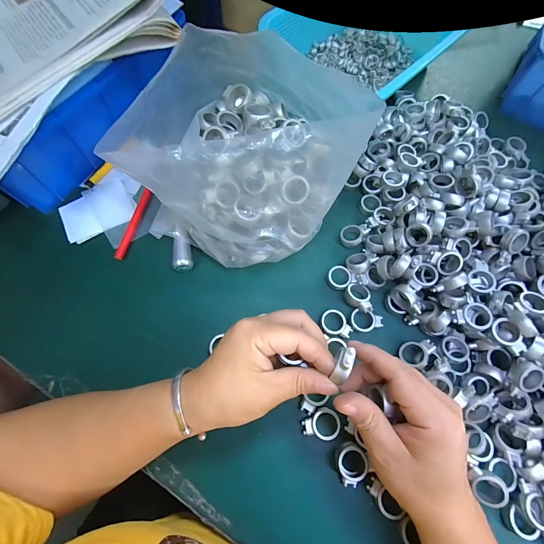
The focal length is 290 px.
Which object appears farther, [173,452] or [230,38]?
[173,452]

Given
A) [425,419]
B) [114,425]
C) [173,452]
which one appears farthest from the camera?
[173,452]

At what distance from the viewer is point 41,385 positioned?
10.64 inches

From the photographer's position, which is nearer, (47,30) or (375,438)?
(375,438)

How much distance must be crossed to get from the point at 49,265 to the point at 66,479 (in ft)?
0.727

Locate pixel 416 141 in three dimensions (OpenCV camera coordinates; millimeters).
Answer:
(185, -167, 367)

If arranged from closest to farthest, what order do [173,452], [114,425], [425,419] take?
[425,419], [114,425], [173,452]

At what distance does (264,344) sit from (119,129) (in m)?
0.202

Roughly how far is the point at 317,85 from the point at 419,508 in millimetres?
307

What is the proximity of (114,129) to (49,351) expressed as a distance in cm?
22.2

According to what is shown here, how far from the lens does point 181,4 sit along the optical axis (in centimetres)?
32.2

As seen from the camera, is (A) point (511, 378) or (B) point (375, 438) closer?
(B) point (375, 438)

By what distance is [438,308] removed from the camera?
0.288m

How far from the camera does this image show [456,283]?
0.277 metres

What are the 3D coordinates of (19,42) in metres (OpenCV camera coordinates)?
(-0.237, -0.215, 0.268)

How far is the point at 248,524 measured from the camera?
0.782ft

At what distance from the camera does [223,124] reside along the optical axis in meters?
0.262

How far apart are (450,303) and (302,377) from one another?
0.176 meters

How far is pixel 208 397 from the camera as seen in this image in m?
0.195

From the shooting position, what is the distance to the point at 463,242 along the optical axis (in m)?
0.309

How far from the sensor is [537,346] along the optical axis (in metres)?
0.259

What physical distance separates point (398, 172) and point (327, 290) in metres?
0.172

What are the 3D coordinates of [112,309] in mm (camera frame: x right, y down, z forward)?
(-169, 40, 304)
